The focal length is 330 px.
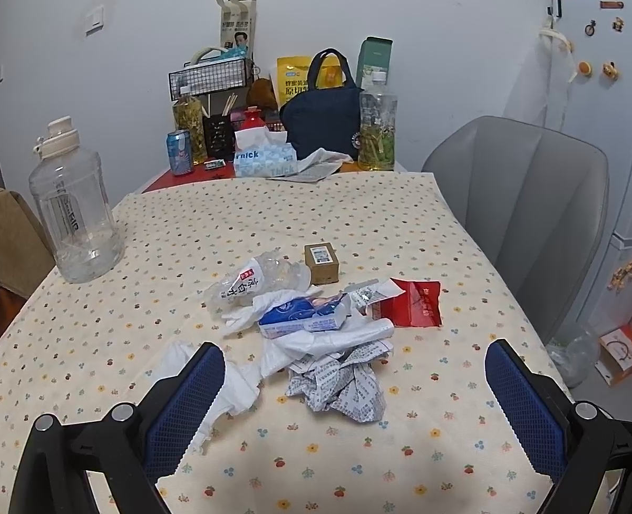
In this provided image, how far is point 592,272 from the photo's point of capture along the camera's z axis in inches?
33.21

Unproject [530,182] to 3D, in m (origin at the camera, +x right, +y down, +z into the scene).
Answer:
(0.469, -0.166, 0.589)

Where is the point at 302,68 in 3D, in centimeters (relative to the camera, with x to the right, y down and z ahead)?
(-5.0, -53.4, 81.2)

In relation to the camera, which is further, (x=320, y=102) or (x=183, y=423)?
(x=320, y=102)

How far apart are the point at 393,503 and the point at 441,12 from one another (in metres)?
1.27

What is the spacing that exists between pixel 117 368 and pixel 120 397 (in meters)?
0.04

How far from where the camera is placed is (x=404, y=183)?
63.2cm

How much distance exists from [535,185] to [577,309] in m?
0.72

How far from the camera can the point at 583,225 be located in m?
0.44

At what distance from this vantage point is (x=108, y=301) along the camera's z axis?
34.6 centimetres

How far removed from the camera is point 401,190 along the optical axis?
603 mm

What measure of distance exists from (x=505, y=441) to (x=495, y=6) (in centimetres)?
132.5

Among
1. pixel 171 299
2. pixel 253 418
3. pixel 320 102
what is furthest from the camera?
pixel 320 102

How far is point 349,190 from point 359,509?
0.53m

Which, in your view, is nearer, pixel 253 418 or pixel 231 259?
pixel 253 418

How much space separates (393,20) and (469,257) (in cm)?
92.5

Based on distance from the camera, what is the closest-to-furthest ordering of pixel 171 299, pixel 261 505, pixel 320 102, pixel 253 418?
1. pixel 261 505
2. pixel 253 418
3. pixel 171 299
4. pixel 320 102

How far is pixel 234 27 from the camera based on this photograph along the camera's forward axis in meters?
0.80

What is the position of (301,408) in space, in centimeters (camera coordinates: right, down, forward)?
(-1.4, 11.5, 22.9)

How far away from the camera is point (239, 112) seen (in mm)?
935

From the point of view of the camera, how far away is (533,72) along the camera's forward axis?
88.4 centimetres

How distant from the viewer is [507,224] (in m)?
0.65

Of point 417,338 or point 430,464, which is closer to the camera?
point 430,464
